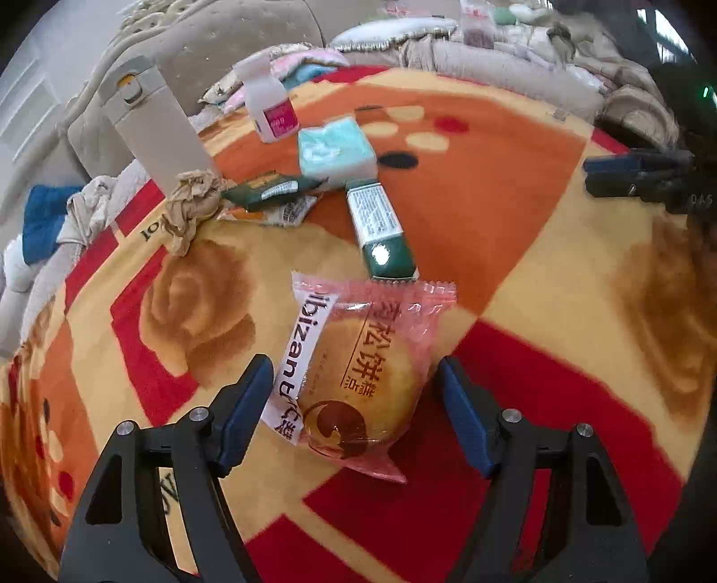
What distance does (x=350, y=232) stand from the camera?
16.8 cm

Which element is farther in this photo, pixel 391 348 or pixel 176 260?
pixel 176 260

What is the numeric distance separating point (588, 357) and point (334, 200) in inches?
7.27

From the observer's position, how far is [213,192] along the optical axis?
19.8 centimetres

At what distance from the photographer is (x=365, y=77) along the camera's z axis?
13.74 inches

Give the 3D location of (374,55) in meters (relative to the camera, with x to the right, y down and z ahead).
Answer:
(0.096, -1.124, 0.947)

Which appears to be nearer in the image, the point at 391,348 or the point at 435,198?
the point at 391,348

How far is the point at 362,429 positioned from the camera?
0.092 m

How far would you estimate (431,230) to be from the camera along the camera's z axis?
15.7 centimetres

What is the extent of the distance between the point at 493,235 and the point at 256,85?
0.269 m

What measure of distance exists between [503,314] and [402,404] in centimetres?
6.9

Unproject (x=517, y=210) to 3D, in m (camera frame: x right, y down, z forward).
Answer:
(0.107, -0.054, 0.153)

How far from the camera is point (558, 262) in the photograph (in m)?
0.128

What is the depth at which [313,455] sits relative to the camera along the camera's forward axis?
0.353ft

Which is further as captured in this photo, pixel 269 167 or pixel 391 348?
pixel 269 167

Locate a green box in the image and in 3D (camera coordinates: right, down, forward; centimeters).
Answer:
[381,229], at (1.3, -3.0, 12.8)

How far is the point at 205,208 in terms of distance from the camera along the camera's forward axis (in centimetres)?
19.5

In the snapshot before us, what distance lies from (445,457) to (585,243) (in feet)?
0.499
